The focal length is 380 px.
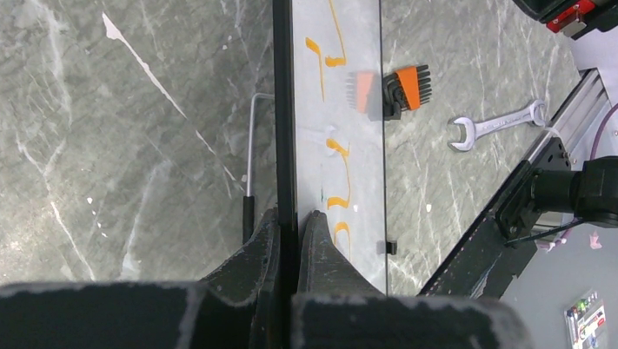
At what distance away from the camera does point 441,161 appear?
0.482 m

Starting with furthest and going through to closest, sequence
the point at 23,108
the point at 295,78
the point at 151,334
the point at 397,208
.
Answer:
the point at 397,208 → the point at 23,108 → the point at 295,78 → the point at 151,334

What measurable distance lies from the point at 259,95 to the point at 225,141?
5.6cm

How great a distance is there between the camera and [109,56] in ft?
0.984

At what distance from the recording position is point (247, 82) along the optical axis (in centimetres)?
35.6

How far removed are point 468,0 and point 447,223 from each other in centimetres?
30.5

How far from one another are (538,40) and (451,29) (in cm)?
20.4

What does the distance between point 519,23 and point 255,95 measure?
17.78 inches

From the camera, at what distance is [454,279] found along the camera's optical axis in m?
0.493

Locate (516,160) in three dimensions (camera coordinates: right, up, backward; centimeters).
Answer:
(31.5, 2.2, -56.2)

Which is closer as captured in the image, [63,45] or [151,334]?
[151,334]

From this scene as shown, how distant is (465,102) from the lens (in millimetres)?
503

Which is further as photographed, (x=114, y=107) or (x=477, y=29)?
(x=477, y=29)

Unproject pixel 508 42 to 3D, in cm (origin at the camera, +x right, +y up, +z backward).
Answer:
(29.8, 19.7, -55.0)

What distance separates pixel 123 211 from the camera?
306 mm

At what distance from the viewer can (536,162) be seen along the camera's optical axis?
0.574m

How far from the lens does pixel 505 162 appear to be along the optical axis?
547 millimetres

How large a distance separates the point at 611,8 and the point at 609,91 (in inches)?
26.72

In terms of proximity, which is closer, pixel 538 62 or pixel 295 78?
pixel 295 78

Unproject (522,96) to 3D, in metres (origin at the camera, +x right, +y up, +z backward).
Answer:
(0.328, 0.119, -0.568)

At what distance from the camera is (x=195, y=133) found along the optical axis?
0.333 m

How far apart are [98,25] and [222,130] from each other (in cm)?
12.7

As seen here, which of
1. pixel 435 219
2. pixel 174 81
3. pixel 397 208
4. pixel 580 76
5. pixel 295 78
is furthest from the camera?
pixel 580 76
